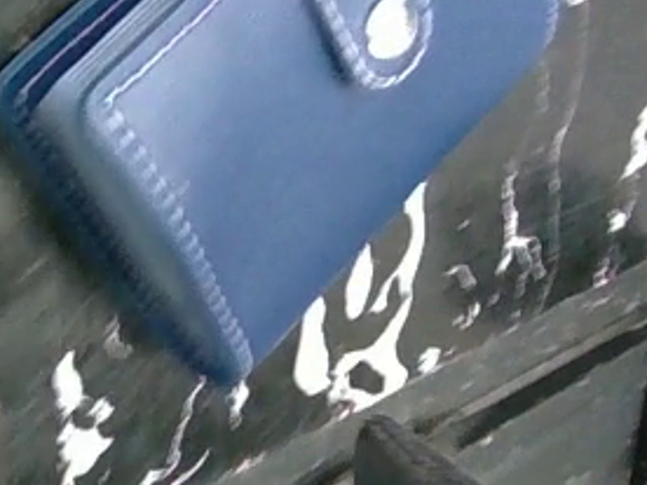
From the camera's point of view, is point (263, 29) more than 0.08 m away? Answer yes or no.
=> yes
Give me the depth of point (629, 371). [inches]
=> 14.8 in
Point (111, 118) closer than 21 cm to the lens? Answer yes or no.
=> yes
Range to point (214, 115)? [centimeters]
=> 15.3 cm
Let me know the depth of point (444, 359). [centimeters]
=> 27.7 cm
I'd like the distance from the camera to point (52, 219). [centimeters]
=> 17.0 cm
